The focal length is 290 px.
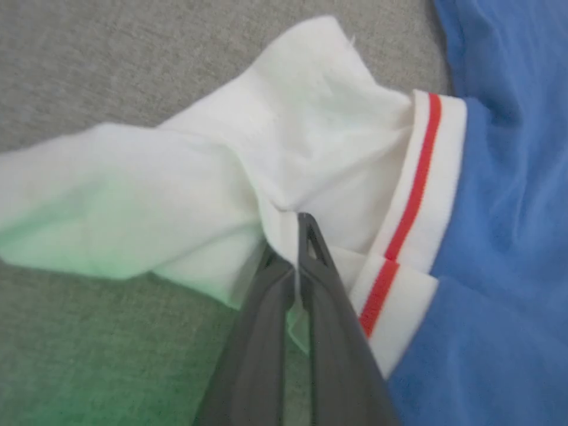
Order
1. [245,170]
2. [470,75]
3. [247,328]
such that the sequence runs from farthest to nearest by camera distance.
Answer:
[470,75], [245,170], [247,328]

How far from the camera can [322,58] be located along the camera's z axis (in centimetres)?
9.1

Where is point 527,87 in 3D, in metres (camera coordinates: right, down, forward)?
(0.108, -0.056, 0.121)

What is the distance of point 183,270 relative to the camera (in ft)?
0.27

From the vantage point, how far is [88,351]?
7.5 centimetres

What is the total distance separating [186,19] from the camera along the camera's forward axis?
0.285 ft

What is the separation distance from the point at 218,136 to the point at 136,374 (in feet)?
0.23

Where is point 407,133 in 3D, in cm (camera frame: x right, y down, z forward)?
(4.4, -2.8, 10.0)

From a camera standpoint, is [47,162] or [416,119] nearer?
[47,162]

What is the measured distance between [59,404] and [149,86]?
89 millimetres

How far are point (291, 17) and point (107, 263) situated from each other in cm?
9.7

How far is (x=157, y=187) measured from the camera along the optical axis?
0.247 feet

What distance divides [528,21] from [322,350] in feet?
0.58

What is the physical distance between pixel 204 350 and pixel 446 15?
15.9 cm

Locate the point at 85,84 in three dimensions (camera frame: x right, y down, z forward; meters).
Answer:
(-0.055, -0.036, 0.078)

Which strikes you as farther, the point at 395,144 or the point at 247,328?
the point at 395,144

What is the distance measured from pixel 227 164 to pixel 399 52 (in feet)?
0.27

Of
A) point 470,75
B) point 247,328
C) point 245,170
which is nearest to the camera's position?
point 247,328

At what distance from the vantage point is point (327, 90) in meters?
0.09

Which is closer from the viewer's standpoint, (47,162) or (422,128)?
(47,162)

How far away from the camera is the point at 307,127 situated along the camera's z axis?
3.65 inches

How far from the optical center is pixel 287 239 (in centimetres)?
8.5

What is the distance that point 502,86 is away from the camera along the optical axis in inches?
4.40
